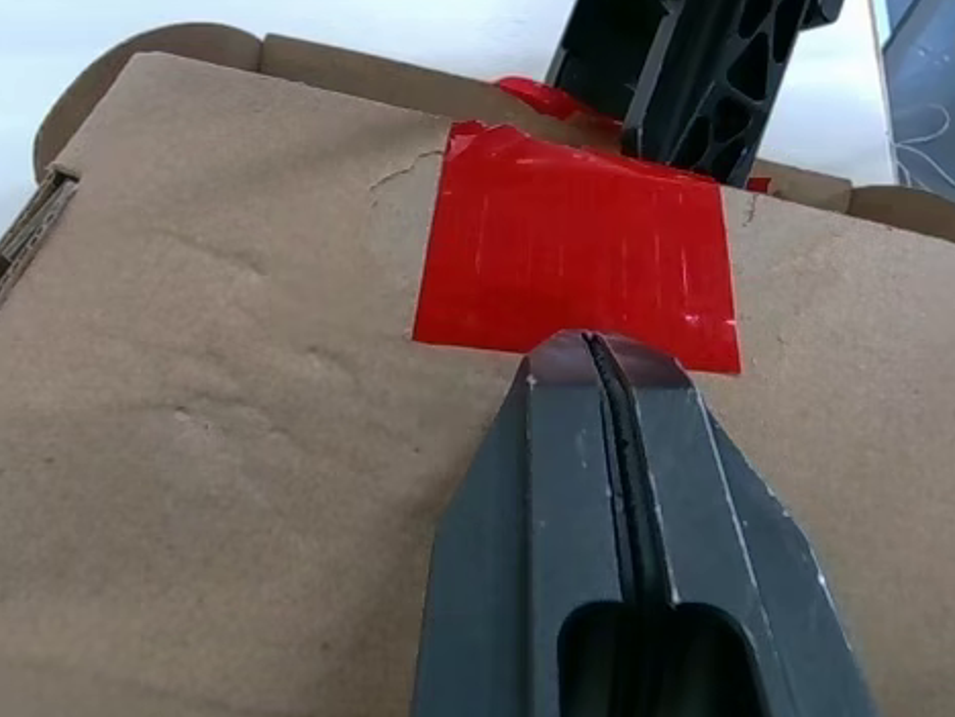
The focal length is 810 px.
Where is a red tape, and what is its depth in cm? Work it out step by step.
Pixel: (574, 248)
Opposite edges: (429, 231), (729, 261)
Apparent size = √((729 − 429)² + (261 − 231)²) = 301 px
Real size ≈ 4.8 cm
Depth = focal length × real size ÷ apparent size = 810 × 4.8 ÷ 301 = 12.9 cm
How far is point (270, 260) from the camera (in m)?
0.115
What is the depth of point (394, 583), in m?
0.088
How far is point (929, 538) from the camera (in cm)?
10.7
